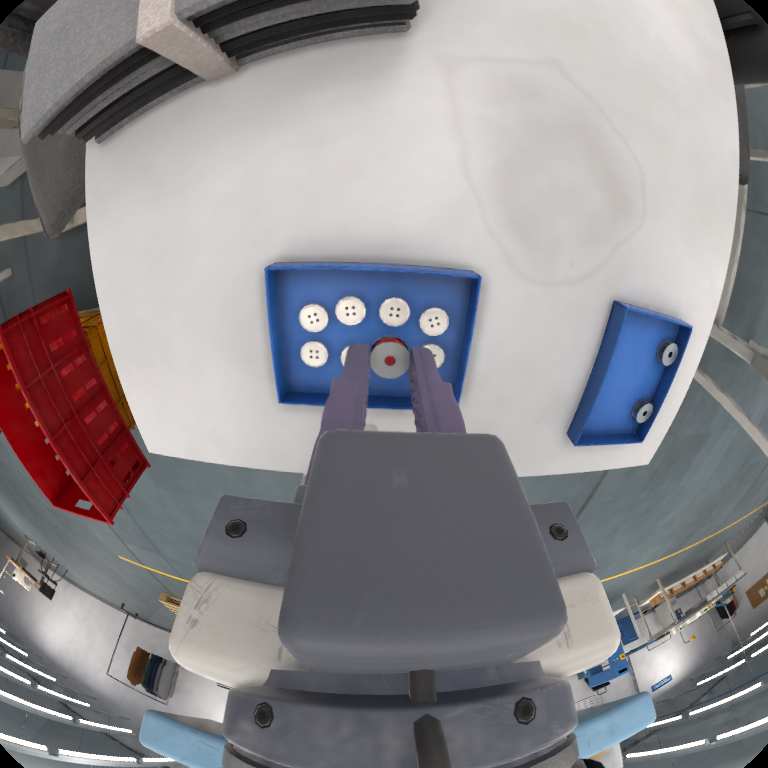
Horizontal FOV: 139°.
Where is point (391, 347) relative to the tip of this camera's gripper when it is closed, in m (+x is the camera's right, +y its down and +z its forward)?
(0.001, -0.005, -0.009)

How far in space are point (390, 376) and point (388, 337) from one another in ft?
0.07

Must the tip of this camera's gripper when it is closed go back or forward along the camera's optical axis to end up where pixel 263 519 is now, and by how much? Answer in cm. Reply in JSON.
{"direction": "back", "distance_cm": 11.1}

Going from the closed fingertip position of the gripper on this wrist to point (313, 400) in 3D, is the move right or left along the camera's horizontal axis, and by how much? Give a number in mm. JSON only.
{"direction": "left", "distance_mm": 50}

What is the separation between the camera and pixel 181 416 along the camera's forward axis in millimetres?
231

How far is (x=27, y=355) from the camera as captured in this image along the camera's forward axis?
38.7cm

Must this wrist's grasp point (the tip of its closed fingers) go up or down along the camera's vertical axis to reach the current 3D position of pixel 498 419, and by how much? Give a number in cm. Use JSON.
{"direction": "down", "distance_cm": 4.0}

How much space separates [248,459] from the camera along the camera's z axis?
254mm

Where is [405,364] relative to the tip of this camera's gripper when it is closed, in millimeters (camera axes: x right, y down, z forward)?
(8, 3, -4)

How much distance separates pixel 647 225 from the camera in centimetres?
15.0

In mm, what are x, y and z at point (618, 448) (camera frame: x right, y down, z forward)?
(235, 65, 254)

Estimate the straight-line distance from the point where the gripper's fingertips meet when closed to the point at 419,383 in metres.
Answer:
0.04

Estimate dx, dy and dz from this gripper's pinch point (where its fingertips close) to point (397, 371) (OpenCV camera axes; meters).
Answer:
(0.004, 0.006, -0.002)

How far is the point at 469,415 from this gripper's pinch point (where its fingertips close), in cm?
9.3

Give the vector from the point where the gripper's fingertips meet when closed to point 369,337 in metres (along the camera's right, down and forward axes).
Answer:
(-0.012, -0.016, 0.027)

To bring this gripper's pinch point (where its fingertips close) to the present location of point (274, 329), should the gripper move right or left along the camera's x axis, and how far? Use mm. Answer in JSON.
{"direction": "left", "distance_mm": 69}

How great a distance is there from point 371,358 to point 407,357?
0.060ft

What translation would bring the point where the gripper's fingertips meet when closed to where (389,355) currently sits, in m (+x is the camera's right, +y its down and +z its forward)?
(0.000, -0.002, -0.007)

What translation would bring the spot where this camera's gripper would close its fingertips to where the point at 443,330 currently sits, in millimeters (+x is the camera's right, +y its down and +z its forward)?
(33, -20, 21)

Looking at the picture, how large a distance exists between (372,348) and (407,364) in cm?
2.1
